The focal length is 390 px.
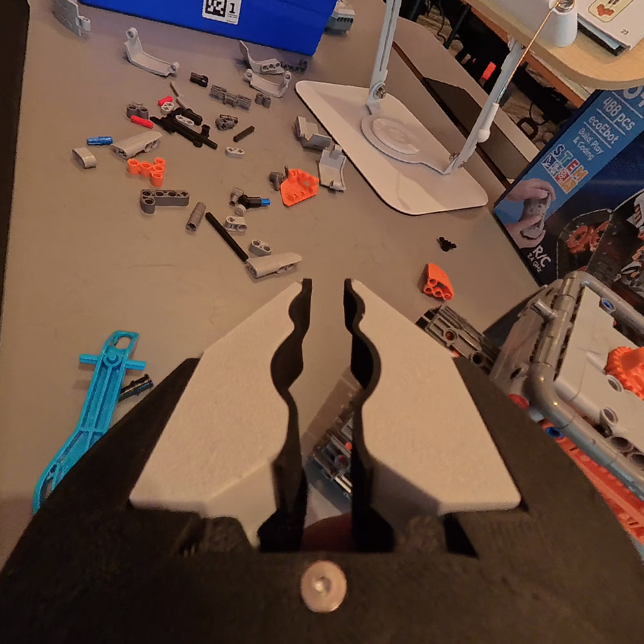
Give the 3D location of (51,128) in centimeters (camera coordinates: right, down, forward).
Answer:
(-18.9, -13.6, 27.2)

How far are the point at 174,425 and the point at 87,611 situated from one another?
33mm

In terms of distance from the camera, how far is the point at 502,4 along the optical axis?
0.283 meters

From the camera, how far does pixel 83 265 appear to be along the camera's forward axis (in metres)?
0.221

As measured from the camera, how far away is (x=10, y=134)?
243 mm

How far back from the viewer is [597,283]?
0.175 metres

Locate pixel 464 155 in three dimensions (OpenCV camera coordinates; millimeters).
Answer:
(155, -181, 415)

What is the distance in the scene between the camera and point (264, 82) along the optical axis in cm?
41.4

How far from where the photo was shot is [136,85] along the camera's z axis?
1.106 feet

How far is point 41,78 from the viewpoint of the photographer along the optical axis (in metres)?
0.298

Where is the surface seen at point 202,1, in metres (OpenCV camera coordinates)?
(-0.127, -0.342, 0.410)

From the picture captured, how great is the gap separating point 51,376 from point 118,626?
0.171m

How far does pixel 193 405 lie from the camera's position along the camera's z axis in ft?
0.268

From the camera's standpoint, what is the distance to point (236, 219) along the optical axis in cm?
27.5

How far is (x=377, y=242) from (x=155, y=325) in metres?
0.195
